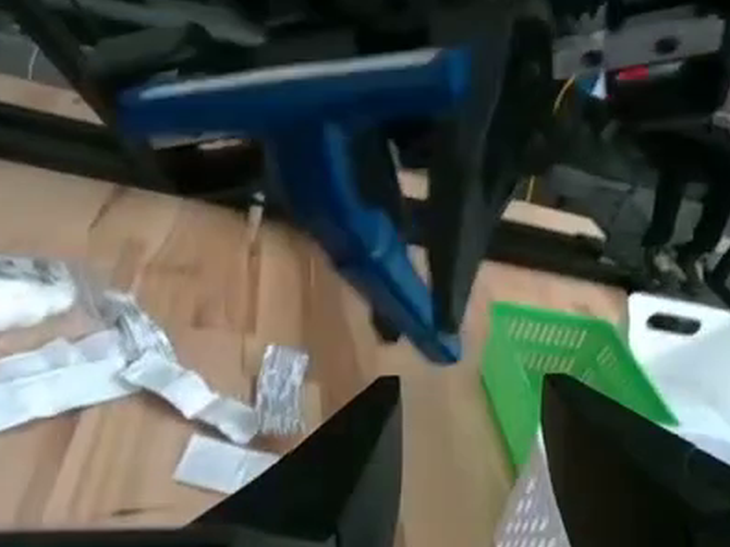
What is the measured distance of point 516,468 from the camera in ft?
1.264

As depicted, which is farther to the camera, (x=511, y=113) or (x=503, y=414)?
(x=503, y=414)

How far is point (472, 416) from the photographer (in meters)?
0.420

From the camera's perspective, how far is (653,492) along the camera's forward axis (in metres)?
0.062

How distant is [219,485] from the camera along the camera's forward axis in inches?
12.59

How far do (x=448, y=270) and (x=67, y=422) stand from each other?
0.278 meters

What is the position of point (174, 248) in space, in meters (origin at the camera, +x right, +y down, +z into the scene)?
(-0.150, -0.020, 0.495)

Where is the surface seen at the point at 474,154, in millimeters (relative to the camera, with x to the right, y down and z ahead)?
(26, -28, 140)

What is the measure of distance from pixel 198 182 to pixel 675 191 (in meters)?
3.004

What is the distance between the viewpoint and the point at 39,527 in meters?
0.280

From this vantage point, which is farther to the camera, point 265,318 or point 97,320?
point 265,318

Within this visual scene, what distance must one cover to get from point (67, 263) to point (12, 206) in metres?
0.086

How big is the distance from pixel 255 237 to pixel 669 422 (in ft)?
1.201

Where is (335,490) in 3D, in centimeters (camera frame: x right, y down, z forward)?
(-0.3, 2.3, 6.4)

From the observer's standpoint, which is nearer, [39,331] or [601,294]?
[39,331]

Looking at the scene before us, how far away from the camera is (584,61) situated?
0.170 m

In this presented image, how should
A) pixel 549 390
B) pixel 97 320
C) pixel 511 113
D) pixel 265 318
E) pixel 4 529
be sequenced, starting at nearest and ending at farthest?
pixel 549 390 → pixel 511 113 → pixel 4 529 → pixel 97 320 → pixel 265 318

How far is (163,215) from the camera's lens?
0.533 metres

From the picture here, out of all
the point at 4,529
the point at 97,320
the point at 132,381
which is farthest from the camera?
the point at 97,320

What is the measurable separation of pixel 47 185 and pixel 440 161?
0.476 m

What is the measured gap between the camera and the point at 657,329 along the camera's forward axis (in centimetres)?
49.5

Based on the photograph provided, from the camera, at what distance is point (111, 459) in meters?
0.318
